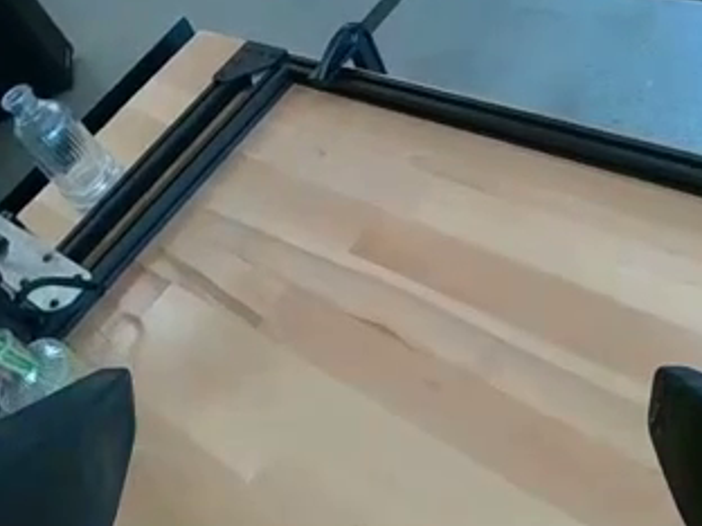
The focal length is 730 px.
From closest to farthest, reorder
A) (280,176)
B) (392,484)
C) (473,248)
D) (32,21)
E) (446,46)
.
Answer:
1. (392,484)
2. (473,248)
3. (280,176)
4. (446,46)
5. (32,21)

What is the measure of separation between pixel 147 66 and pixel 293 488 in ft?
1.930

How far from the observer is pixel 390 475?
470 millimetres

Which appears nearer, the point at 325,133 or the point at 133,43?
the point at 325,133

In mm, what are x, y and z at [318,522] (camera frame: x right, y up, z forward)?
(-21, -167, 468)

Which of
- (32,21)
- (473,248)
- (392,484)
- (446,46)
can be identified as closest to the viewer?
(392,484)

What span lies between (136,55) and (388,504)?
8.157ft

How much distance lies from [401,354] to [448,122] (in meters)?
0.225

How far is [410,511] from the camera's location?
1.482ft

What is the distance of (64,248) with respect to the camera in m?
0.697

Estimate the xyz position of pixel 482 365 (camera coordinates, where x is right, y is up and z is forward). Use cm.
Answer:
(8.8, -6.9, 49.4)

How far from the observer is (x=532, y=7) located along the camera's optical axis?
80.26 inches

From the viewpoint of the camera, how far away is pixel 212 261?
0.642 m

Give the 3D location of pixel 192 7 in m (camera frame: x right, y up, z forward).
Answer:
(-0.588, 0.945, 2.706)

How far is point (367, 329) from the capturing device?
54.3 centimetres

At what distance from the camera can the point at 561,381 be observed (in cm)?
46.8

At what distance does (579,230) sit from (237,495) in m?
0.305

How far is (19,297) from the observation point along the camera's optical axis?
2.062 feet

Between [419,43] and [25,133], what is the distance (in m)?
1.581

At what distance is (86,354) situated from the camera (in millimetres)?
629

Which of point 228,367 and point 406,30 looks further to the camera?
point 406,30

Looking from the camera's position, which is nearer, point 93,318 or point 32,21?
point 93,318

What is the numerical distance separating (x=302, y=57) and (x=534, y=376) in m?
0.420
